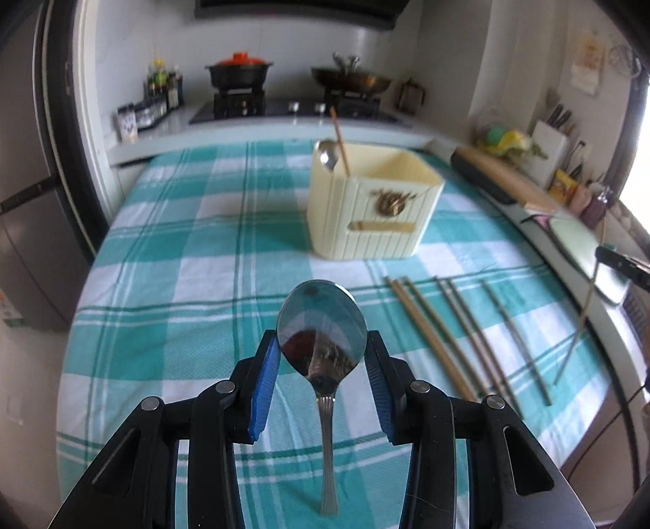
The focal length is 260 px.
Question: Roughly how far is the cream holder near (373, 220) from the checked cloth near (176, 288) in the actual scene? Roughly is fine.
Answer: 262 mm

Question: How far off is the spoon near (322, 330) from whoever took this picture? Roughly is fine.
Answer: 109 mm

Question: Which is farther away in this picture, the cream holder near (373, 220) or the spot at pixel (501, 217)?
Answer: The spot at pixel (501, 217)

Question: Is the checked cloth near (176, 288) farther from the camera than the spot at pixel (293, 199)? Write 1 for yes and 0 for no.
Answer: 0

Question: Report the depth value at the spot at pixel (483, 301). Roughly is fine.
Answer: 335 mm

